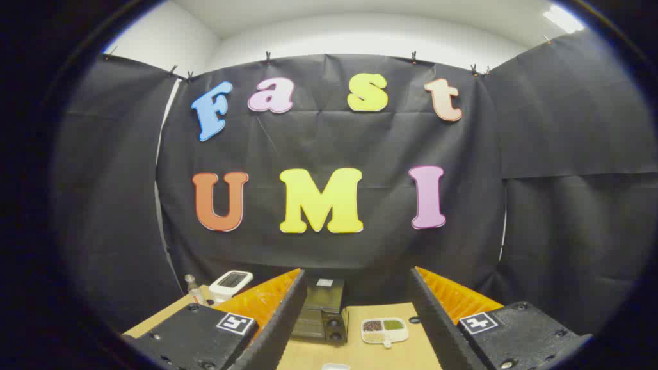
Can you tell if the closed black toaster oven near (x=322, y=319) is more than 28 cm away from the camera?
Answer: yes
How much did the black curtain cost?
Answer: The photo doesn't show what the curtain cost, so I can't tell.
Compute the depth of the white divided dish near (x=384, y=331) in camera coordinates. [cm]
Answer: 49.6 cm
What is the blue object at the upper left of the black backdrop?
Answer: It is a blue letter F.
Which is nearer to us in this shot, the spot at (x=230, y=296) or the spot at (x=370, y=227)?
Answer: the spot at (x=230, y=296)
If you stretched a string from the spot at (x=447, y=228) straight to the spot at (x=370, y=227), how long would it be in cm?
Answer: 35.0 cm
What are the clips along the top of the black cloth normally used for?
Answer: Holding fabric in place
